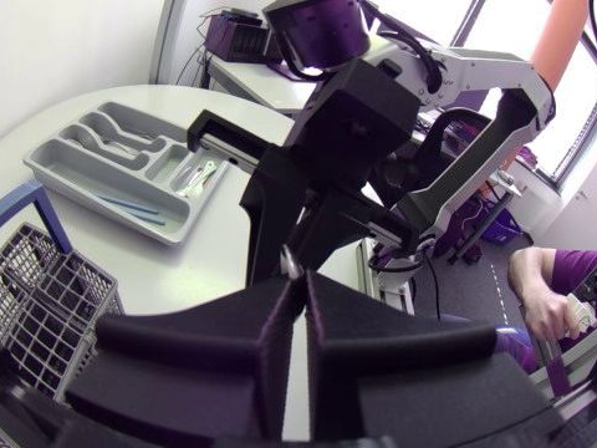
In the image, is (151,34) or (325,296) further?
(151,34)

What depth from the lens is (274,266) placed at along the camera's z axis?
5.39 inches

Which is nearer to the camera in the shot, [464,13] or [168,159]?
[168,159]

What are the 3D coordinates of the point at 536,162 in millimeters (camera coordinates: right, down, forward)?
(2675, -632, 2272)

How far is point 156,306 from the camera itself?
32.6cm

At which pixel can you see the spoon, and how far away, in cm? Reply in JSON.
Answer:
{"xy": [289, 263], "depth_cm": 10.9}

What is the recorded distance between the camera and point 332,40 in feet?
0.526

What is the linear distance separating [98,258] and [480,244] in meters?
2.684

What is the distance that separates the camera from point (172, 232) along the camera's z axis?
0.413 m

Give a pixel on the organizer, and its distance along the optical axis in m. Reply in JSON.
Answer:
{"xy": [69, 168], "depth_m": 0.399}

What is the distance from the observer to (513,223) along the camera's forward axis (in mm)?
2375

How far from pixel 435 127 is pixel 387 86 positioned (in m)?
0.881

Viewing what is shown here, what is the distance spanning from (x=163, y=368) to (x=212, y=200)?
481 millimetres

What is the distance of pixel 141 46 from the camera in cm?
84.8

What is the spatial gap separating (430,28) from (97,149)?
2.523 m

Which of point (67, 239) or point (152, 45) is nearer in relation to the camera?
point (67, 239)

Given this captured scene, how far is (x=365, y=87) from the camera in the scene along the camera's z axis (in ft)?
0.362

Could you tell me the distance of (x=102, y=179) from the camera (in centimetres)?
41.0

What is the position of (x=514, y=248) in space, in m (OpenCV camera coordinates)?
(2.349, 0.314, 2.420)
